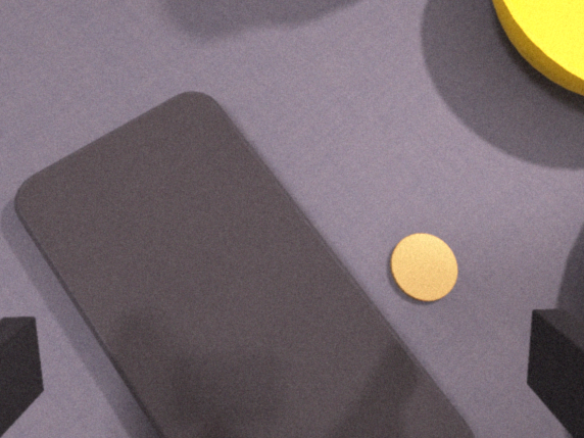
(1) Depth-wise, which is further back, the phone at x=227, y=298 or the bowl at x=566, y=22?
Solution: The bowl is the more distant one.
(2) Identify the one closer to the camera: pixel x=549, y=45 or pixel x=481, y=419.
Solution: Pixel x=481, y=419 sits closer.
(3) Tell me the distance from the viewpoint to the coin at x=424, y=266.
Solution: I'd estimate 16.6 cm.
